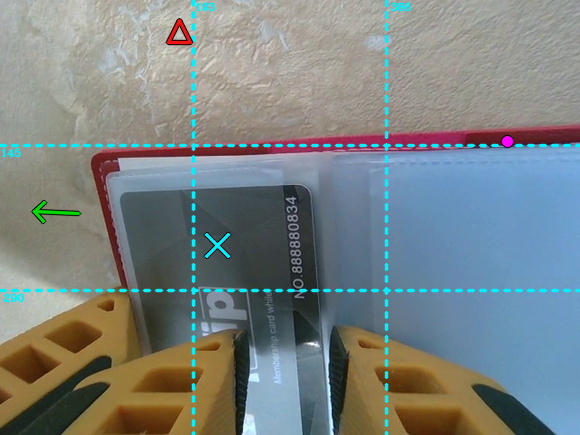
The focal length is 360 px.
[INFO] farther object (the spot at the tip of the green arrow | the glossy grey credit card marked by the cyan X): the spot at the tip of the green arrow
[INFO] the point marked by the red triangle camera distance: 9.2 centimetres
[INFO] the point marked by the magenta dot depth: 7.3 centimetres
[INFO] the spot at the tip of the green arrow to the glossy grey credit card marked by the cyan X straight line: 8.2 centimetres
